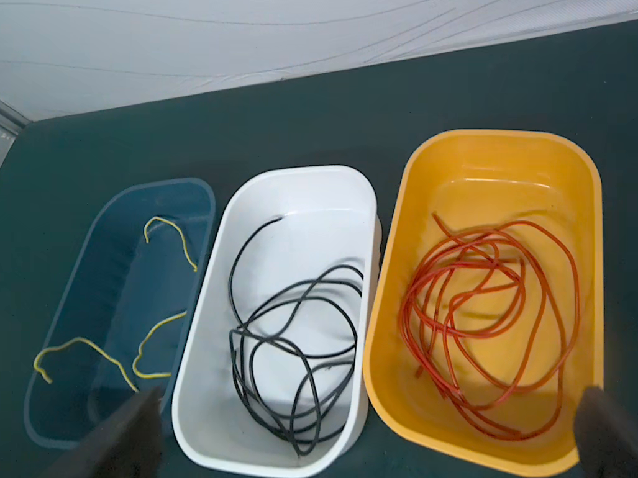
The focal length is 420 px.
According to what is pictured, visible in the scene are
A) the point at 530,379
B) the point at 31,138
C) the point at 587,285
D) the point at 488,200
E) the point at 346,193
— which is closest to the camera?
the point at 587,285

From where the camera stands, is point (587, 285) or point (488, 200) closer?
point (587, 285)

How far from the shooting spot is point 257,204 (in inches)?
18.35

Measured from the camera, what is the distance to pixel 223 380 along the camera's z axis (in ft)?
1.411

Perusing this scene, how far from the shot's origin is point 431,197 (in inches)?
16.24

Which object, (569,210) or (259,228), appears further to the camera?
(259,228)

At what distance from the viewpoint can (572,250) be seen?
1.156 ft

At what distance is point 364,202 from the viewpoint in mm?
417

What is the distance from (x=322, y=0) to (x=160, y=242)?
34.4 cm

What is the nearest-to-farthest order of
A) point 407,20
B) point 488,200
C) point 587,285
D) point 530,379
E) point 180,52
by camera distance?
point 587,285 < point 530,379 < point 488,200 < point 407,20 < point 180,52

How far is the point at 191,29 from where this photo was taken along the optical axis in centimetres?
55.7

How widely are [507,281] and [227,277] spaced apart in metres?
0.270

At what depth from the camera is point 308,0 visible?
48.6cm

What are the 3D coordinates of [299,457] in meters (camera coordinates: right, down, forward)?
(-0.012, 0.160, 0.367)

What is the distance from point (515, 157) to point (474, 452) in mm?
231

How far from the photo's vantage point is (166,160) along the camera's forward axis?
0.619m

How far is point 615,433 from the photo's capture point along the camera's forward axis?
80mm

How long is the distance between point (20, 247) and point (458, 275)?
24.32 inches

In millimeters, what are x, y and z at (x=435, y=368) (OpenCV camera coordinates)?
(99, 99, 358)

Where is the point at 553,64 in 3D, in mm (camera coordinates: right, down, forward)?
(269, -187, 429)

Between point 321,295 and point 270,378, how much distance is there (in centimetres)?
8.6

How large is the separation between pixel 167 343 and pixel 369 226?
0.261 m
